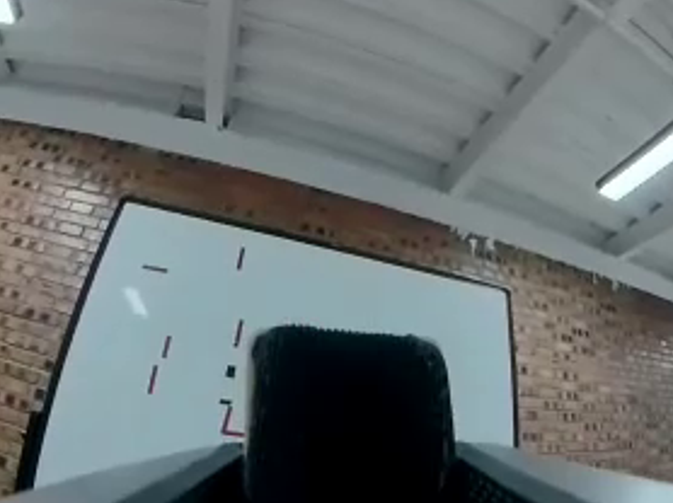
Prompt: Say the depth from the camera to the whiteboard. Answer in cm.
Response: Looks like 76.3 cm.

